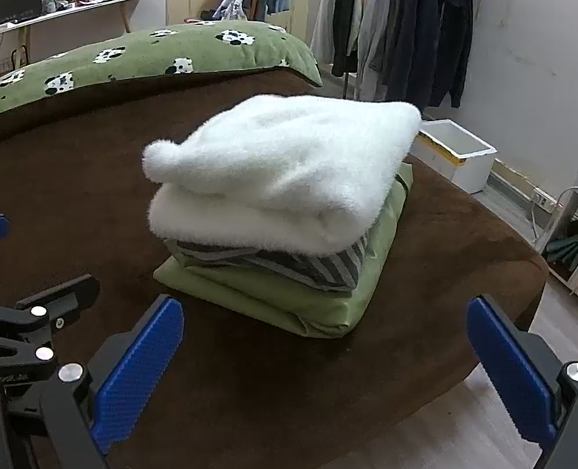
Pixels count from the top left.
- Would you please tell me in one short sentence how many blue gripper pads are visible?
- There are two blue gripper pads visible.
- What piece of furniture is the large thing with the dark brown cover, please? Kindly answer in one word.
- Bed
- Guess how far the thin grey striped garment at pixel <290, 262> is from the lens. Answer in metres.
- 0.372 m.
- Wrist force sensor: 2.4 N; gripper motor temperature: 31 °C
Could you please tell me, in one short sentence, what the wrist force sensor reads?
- The wrist force sensor reads 2.4 N.
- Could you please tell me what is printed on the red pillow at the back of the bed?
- The pillow is green, with cow-like prints.
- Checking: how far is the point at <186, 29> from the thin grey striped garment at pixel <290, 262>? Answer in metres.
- 1.015 m.
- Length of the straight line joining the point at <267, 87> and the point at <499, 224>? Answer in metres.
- 0.732 m.
